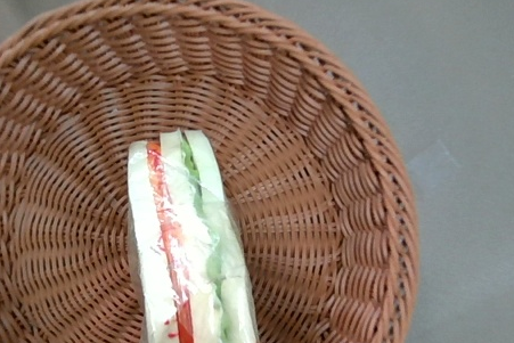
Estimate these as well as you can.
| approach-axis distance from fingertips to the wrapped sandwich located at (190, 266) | 0.035m. |
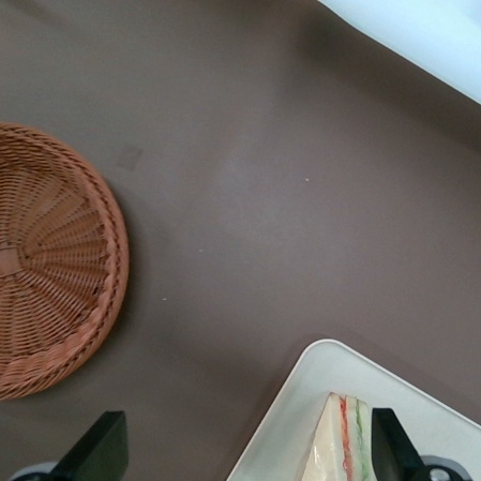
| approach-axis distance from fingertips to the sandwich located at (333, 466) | 0.247m. |
